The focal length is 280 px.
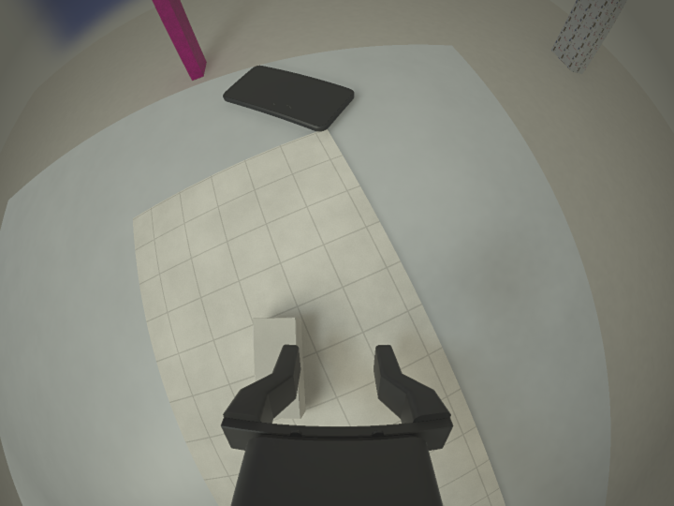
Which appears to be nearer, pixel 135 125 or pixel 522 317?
pixel 522 317

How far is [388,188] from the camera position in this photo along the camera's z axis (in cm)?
23.9

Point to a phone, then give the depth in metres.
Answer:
(290, 96), 0.269 metres

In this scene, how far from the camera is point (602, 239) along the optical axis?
93.5 cm

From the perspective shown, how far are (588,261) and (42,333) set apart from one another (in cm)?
170.0

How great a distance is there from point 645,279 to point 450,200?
1755mm

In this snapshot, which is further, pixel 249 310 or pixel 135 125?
pixel 135 125

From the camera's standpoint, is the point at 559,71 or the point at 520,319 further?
the point at 559,71

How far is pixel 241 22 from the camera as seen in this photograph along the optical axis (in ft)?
5.237

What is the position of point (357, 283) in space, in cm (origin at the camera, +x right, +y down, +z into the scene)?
(1.5, 2.3, 21.2)

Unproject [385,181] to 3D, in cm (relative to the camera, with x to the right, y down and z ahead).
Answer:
(4.3, -6.5, 24.2)

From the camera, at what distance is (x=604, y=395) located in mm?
163

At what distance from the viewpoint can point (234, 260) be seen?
0.726 feet

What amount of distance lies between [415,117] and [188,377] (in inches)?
13.10

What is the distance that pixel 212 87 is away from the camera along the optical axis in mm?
301

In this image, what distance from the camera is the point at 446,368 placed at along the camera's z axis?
0.617 ft

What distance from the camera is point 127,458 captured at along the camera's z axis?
0.538 ft

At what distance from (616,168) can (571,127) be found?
1.392 feet

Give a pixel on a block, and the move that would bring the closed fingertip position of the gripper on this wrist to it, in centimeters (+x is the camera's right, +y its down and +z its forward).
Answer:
(270, 349), offset (-4.5, 0.1, 1.6)
